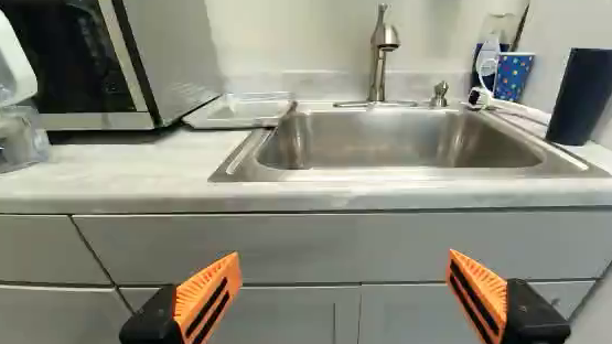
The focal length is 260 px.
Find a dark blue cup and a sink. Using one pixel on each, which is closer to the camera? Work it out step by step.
Dark blue cup: at (587, 95), depth ~ 46.8 cm
Sink: at (398, 140), depth ~ 80.9 cm
Comparison: 46.8 < 80.9
Closer to the camera: dark blue cup
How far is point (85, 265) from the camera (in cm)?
42.8
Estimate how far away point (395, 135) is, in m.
0.804
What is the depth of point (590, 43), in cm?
53.2
